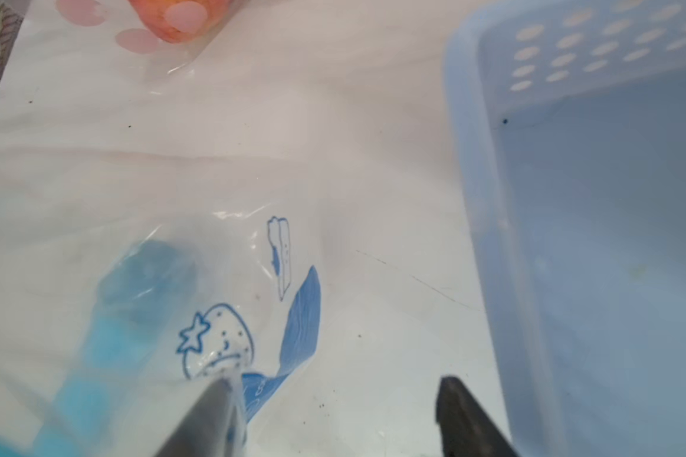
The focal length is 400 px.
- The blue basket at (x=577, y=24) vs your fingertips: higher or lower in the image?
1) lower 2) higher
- 2)
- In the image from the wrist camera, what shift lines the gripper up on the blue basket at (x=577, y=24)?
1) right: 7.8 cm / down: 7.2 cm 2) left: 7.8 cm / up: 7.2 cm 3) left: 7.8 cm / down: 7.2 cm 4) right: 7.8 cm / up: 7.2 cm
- 4)
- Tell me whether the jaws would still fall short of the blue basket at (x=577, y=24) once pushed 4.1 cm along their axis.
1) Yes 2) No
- 1)
